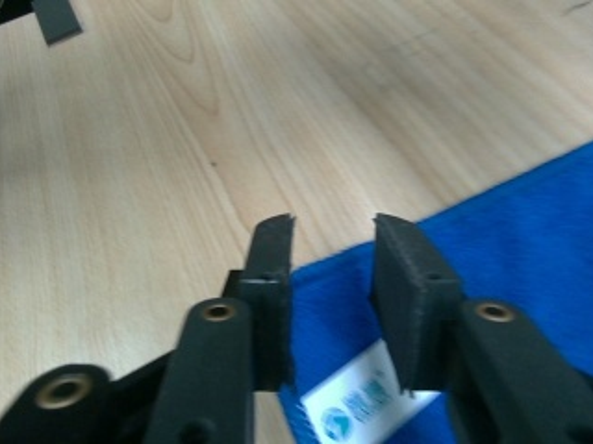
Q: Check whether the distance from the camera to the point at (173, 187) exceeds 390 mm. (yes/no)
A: No
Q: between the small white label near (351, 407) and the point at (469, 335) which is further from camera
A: The small white label near (351, 407) is deeper.
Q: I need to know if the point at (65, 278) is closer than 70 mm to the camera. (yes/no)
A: No
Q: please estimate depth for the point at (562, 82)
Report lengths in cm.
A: About 16.4 cm from the camera.
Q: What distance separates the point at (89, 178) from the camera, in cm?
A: Somewhere near 17.1 cm.
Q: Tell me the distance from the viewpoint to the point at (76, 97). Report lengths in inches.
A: Estimated at 7.8 in.
